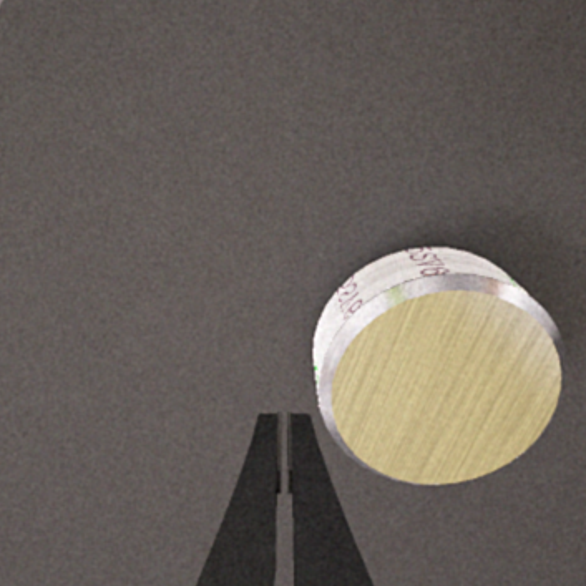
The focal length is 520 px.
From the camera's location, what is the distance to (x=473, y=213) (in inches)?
7.59

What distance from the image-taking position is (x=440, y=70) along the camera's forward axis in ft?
0.567

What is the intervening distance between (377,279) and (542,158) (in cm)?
7.3

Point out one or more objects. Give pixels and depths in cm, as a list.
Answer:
- can (437,367): 17.8 cm

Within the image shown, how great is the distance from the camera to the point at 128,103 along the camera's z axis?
0.174 metres

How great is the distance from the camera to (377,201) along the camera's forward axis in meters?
0.190

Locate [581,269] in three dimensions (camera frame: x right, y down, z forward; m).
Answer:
(0.109, -0.009, 0.203)

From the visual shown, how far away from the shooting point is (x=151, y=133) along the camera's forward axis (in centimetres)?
17.9

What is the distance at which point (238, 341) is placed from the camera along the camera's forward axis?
0.212m

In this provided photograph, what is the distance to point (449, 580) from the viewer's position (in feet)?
0.875

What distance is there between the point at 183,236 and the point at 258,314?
0.139ft

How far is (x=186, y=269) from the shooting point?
7.84 inches

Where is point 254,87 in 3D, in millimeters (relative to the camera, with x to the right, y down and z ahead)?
(-13, -70, 173)
